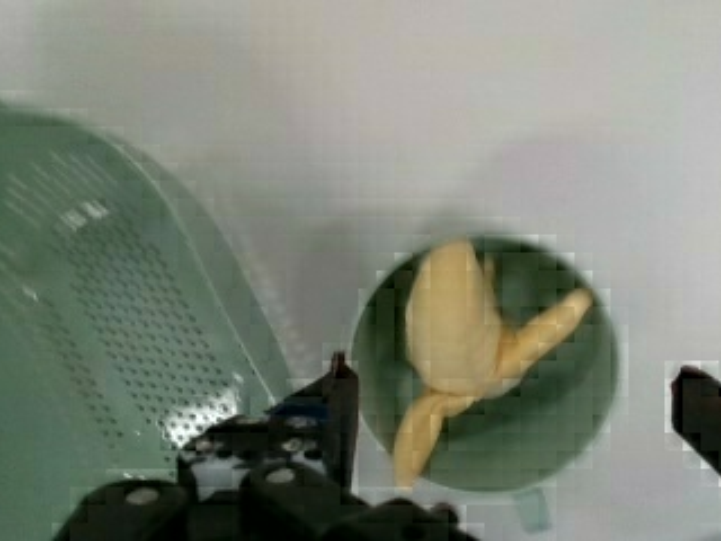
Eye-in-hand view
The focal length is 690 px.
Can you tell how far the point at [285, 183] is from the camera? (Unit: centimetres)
36.6 cm.
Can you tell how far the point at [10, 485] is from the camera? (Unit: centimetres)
35.2 cm.
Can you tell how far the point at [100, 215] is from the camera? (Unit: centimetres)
35.3 cm.
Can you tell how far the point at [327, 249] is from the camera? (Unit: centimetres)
37.1 cm.
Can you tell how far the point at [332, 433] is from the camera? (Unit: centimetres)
12.1 cm.
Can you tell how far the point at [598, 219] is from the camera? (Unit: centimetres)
34.7 cm.
